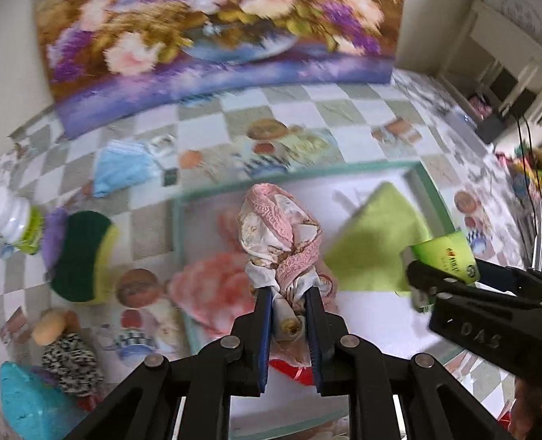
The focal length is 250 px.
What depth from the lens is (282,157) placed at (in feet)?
0.948

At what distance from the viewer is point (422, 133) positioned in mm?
336

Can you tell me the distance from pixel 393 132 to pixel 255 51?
0.786 feet

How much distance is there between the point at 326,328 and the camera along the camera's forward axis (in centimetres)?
8.3

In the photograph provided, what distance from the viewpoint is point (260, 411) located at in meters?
0.171

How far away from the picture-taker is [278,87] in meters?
0.351

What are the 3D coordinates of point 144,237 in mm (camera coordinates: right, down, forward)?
(-136, 17, 239)

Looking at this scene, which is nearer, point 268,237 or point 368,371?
point 368,371

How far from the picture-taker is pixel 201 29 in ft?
0.842

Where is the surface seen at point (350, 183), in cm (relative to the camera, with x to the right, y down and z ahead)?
(9.2, -4.3, 27.6)

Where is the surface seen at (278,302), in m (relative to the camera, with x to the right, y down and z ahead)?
(0.003, 0.040, 0.114)

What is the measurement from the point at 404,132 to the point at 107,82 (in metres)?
0.460

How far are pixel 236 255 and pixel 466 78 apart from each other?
819 mm

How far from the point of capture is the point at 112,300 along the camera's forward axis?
20.8 centimetres

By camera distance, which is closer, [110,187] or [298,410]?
[298,410]

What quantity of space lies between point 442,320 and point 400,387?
1.86 inches

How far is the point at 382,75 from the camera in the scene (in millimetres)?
370

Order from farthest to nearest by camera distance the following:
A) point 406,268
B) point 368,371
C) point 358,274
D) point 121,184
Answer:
point 121,184 > point 358,274 > point 406,268 > point 368,371

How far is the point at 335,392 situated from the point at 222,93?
387 millimetres

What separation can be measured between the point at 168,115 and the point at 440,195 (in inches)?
14.95

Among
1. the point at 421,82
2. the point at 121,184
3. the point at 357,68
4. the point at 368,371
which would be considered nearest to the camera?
the point at 368,371

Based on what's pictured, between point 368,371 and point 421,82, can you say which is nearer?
point 368,371

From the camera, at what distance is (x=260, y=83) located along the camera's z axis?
0.344 metres
